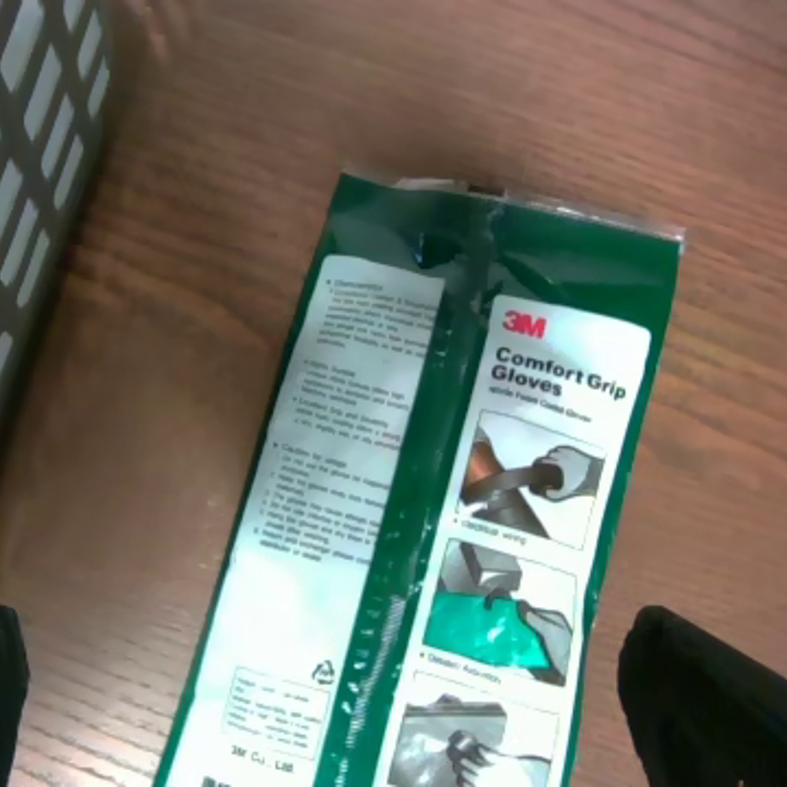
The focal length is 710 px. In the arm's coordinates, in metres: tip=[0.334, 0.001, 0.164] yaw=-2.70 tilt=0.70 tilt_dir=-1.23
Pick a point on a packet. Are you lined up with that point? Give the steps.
Packet: at (392, 648)
Spot straight below the gripper: (276, 600)
Error right in the picture ≈ 0.040 m
Error up in the picture ≈ -0.016 m
Picture right, in the arm's axes = (cos(yaw), sin(yaw)) = (cos(-2.70), sin(-2.70)) = (-0.904, -0.427)
Picture up, in the arm's axes = (-sin(yaw), cos(yaw)) = (0.427, -0.904)
Move = error right * picture right + error up * picture up = 0.040 * (-0.904, -0.427) + (-0.016) * (0.427, -0.904) = (-0.043, -0.003) m
New position = tip + move = (0.334, 0.001) + (-0.043, -0.003) = (0.291, -0.002) m
Length of the move = sqrt((-0.043)^2 + (-0.003)^2) = 0.043 m
Lined up (within 0.02 m)? 0.043 >= 0.02, so no
